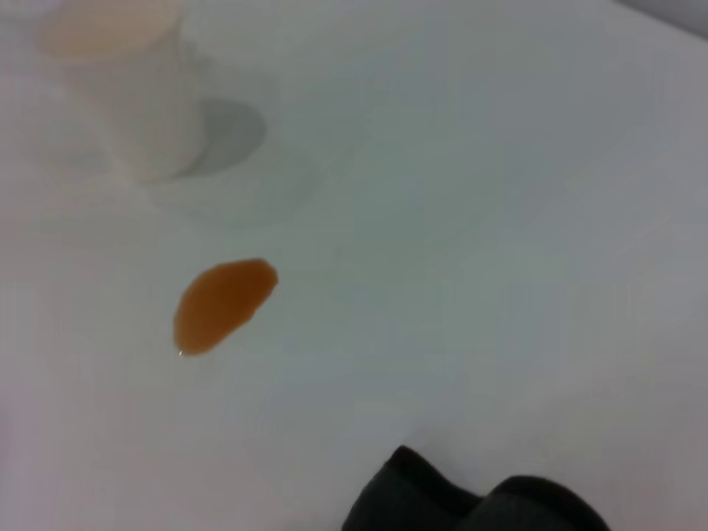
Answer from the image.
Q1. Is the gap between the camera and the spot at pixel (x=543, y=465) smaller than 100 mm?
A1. No

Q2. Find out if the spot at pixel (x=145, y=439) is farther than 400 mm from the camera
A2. No

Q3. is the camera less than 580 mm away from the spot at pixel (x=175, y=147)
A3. Yes

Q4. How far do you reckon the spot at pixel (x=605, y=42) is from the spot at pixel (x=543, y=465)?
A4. 278 mm

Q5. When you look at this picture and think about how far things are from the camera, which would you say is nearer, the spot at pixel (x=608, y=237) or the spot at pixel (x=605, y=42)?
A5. The spot at pixel (x=608, y=237)

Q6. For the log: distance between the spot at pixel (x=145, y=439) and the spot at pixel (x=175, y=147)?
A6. 161 mm

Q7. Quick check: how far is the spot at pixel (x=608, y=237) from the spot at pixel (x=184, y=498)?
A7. 213 mm

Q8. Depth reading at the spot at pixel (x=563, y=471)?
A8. 240 mm

